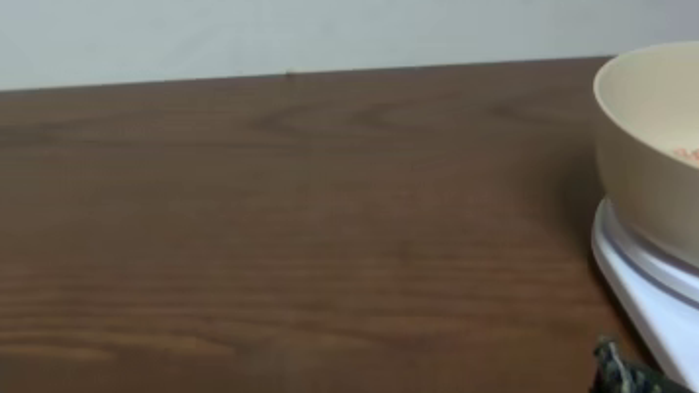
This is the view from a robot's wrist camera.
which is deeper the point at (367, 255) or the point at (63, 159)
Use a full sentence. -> Of the two, the point at (367, 255) and the point at (63, 159), the farther is the point at (63, 159).
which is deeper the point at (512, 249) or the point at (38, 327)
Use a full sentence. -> Of the two, the point at (512, 249) and the point at (38, 327), the farther is the point at (512, 249).
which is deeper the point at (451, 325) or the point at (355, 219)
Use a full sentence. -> Of the two, the point at (451, 325) and the point at (355, 219), the farther is the point at (355, 219).
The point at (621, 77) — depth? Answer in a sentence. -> The distance between the camera and the point at (621, 77) comes out to 35.4 cm.
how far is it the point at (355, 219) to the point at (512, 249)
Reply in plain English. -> Straight-line distance, the point at (355, 219) to the point at (512, 249): 9.5 cm.
